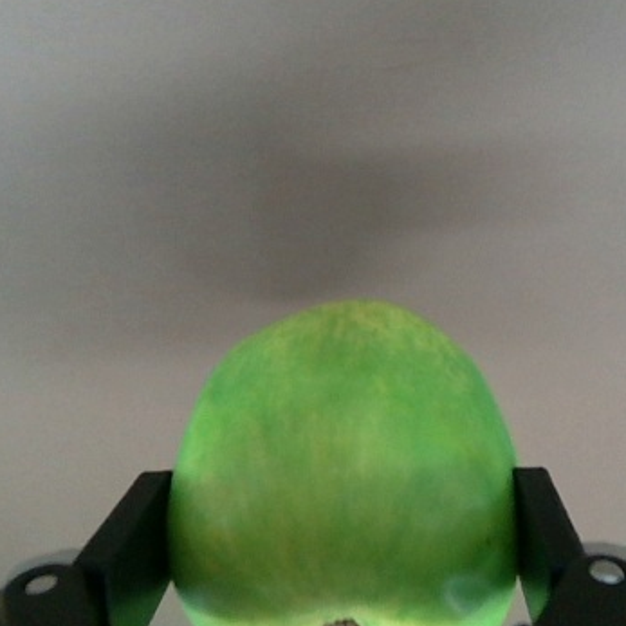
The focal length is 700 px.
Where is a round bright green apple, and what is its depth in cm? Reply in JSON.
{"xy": [343, 491], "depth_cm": 12.6}
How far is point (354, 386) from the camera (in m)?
0.139
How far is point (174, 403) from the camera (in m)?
0.417
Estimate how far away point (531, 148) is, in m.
0.309
